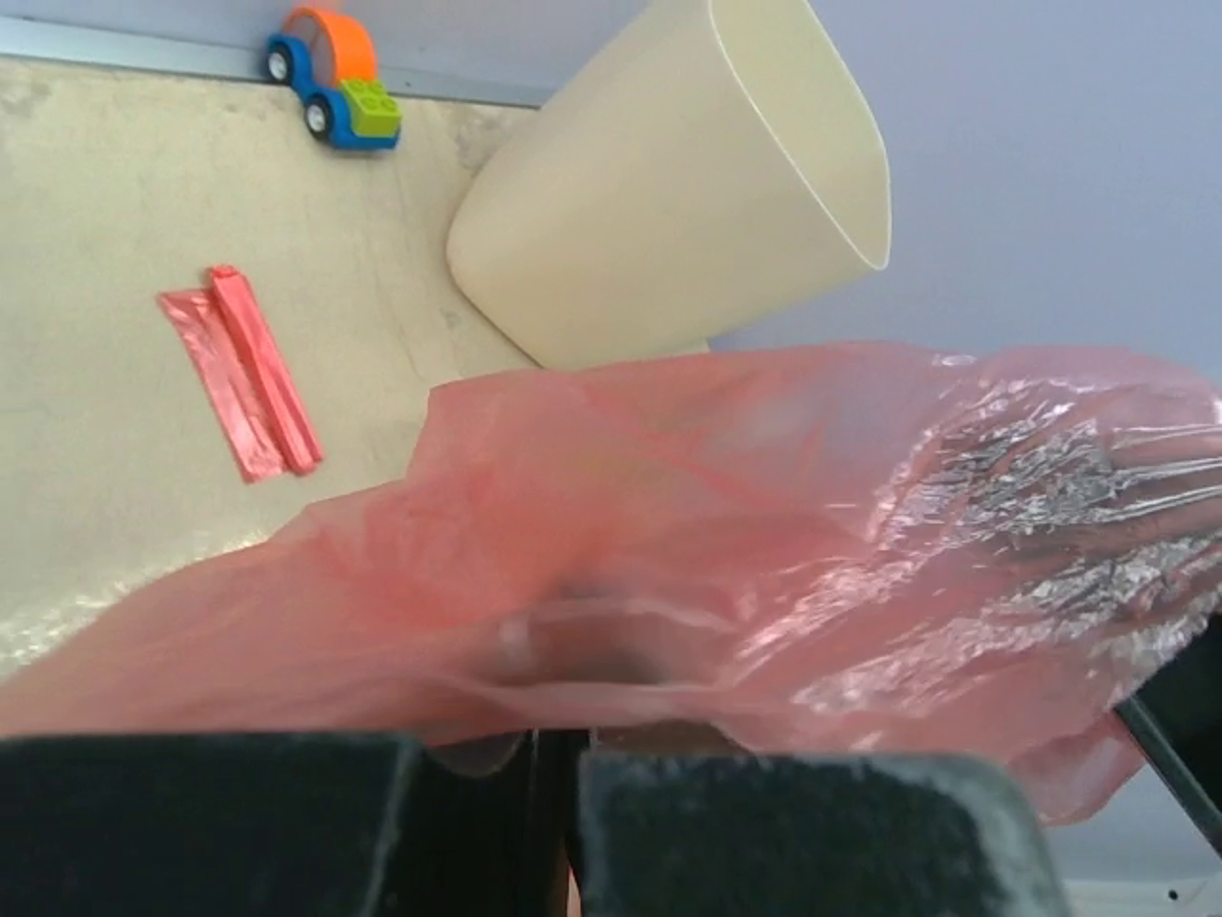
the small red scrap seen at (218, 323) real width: 0.043 meters
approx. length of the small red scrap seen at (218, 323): 0.112 meters
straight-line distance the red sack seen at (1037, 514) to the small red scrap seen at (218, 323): 0.430 meters
